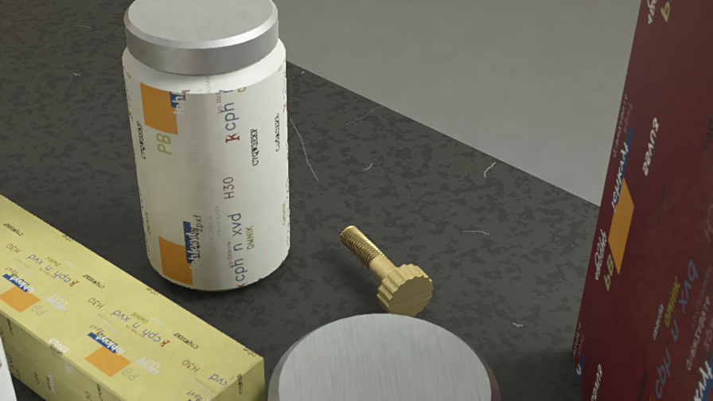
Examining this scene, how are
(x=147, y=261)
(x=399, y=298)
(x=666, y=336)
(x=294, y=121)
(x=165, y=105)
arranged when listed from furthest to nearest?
(x=294, y=121) > (x=147, y=261) > (x=399, y=298) > (x=165, y=105) > (x=666, y=336)

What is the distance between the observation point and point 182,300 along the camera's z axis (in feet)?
1.476

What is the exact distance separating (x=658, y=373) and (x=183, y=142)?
20.4 centimetres

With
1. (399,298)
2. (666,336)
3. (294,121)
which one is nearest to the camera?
(666,336)

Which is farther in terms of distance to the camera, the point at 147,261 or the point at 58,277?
the point at 147,261

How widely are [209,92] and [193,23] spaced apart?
29 millimetres

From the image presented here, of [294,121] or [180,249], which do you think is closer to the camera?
[180,249]

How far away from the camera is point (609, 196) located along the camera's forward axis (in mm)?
371

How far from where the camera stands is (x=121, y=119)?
22.71 inches

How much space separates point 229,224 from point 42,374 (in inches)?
3.83

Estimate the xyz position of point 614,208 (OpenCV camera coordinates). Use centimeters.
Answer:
(9.4, 0.3, 36.3)

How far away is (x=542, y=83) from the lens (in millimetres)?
2375

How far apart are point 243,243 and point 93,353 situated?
0.091m

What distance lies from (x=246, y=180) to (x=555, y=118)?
1.898m

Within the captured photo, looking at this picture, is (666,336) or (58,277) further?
(58,277)

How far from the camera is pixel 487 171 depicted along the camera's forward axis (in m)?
0.540

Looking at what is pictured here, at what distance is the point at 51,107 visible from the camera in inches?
23.11

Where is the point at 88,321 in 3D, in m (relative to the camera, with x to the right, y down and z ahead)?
(-0.103, 0.047, 0.383)

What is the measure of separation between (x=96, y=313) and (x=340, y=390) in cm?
10.2

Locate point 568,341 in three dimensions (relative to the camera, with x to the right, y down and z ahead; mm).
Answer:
(92, 61, 433)

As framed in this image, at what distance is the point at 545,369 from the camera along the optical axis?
1.373 ft

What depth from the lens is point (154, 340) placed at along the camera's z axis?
0.375m

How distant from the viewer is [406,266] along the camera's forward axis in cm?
43.5
